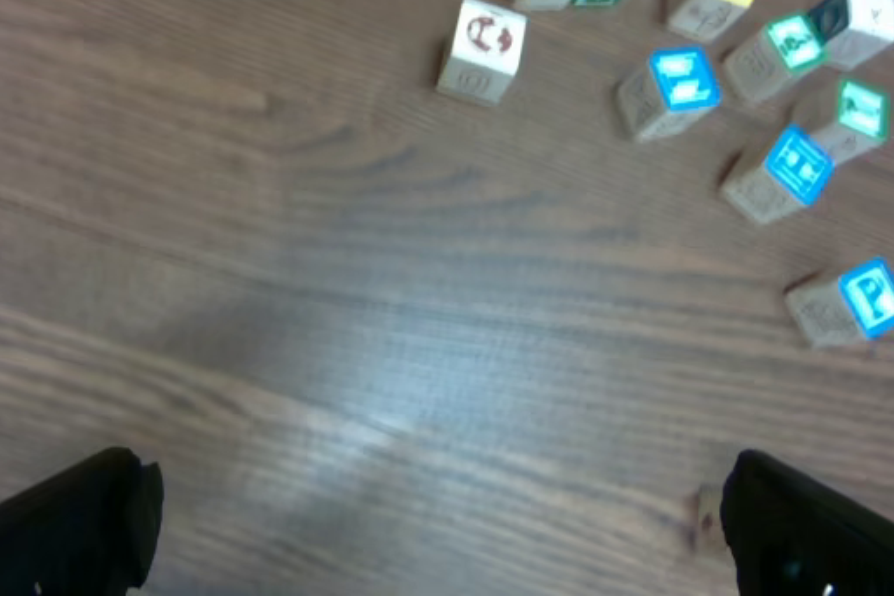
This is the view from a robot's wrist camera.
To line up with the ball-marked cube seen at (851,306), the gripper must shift right.
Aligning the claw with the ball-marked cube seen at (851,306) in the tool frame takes 0.199 m to the right and 0.051 m down.
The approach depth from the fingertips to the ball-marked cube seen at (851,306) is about 0.157 m.
